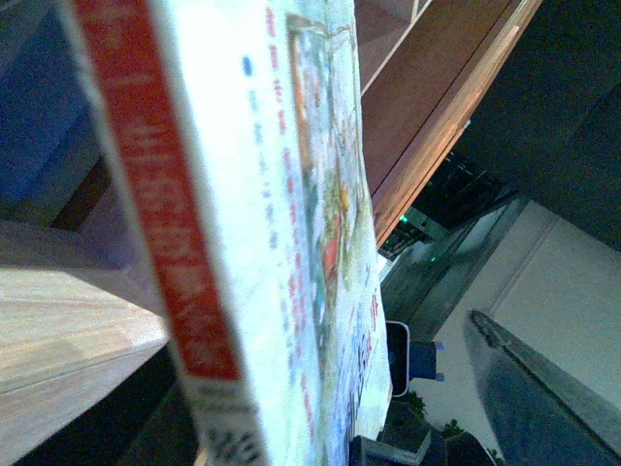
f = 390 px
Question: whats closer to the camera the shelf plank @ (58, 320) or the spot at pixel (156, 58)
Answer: the spot at pixel (156, 58)

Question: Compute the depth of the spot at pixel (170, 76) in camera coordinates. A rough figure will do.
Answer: approx. 50 mm

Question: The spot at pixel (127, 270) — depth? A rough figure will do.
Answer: approx. 655 mm

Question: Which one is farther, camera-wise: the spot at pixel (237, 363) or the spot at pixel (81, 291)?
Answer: the spot at pixel (81, 291)

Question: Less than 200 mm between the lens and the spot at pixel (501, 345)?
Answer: yes

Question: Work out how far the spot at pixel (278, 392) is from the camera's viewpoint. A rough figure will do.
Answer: approx. 75 mm

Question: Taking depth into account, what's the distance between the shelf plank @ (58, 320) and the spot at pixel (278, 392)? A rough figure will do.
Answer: approx. 462 mm

